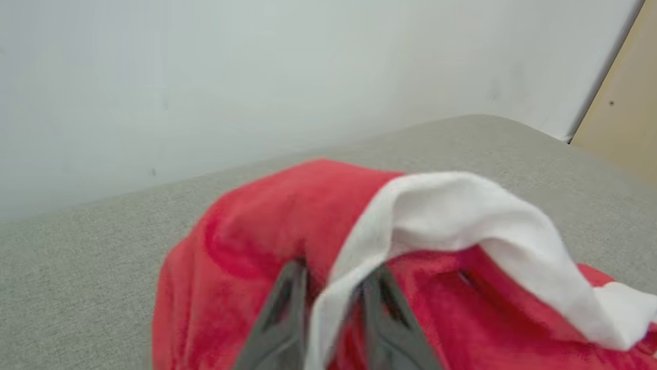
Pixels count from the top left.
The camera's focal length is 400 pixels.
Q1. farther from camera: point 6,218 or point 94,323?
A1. As for point 6,218 and point 94,323, the farther away is point 6,218.

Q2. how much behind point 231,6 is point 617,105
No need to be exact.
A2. The range offset of point 617,105 beyond point 231,6 is 58 cm.

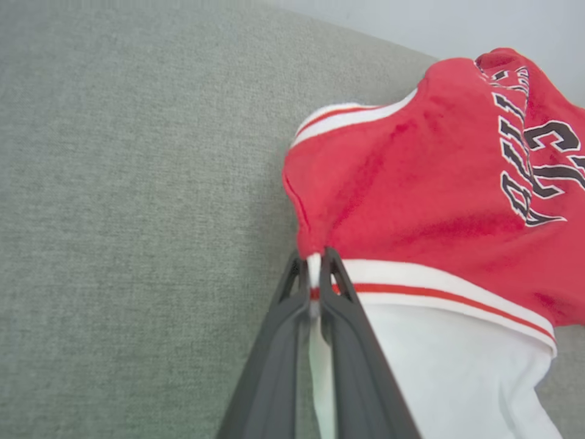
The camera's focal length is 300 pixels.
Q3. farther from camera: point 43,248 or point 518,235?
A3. As for point 43,248 and point 518,235, the farther away is point 518,235.

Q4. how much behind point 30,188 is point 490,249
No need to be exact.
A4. The range offset of point 490,249 beyond point 30,188 is 3 cm.

